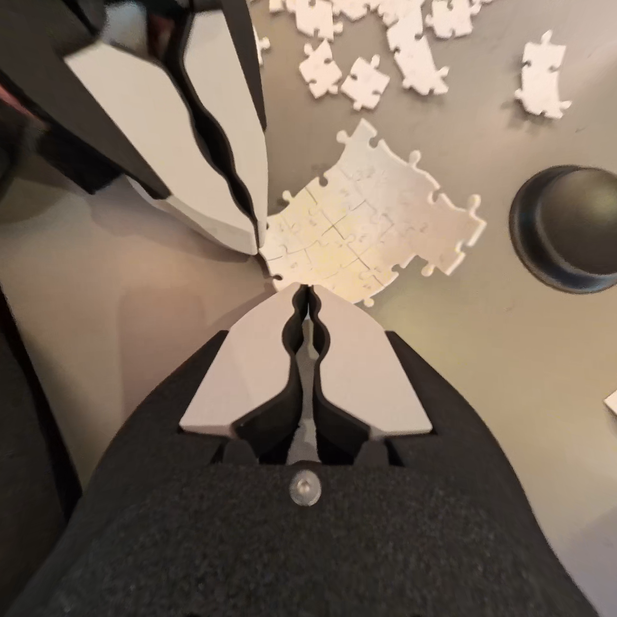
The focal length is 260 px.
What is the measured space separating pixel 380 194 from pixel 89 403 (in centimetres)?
21.4

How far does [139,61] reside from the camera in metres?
0.083

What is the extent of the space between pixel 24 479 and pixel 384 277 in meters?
0.210

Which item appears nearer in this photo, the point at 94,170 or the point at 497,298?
the point at 94,170

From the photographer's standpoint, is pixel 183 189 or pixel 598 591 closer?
pixel 183 189

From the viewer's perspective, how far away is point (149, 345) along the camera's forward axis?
0.533ft

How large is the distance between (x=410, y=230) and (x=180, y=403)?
0.132 m

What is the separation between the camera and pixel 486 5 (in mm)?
195

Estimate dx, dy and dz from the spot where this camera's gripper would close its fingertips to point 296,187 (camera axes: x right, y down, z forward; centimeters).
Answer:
(-0.8, -7.2, 3.4)

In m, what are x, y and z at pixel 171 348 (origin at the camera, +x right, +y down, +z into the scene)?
(-0.086, 0.025, 0.163)

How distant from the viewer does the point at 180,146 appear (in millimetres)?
98

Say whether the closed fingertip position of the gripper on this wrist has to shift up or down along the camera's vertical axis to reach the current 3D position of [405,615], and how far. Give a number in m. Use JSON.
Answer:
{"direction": "down", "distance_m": 0.053}

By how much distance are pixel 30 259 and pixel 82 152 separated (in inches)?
4.72

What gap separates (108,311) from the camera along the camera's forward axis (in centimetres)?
16.3

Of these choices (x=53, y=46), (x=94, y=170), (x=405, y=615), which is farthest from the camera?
(x=94, y=170)

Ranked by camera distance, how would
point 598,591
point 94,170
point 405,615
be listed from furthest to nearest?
point 598,591 → point 94,170 → point 405,615

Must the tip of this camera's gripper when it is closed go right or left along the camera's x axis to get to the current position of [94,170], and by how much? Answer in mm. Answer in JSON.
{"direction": "left", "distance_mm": 82}

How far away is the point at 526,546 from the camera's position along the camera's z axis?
0.046 metres

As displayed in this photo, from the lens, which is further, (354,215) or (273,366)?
(354,215)

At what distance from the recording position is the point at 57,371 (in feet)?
0.520

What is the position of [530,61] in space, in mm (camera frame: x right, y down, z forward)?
(161, -180, 188)

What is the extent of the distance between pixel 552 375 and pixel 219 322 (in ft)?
0.721

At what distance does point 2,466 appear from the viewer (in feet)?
0.390

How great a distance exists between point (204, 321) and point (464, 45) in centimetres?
27.4

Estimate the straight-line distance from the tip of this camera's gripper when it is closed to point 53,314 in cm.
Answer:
16.1

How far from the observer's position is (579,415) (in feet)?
0.550

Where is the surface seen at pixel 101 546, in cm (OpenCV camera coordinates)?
(-3.3, 3.8, 4.2)
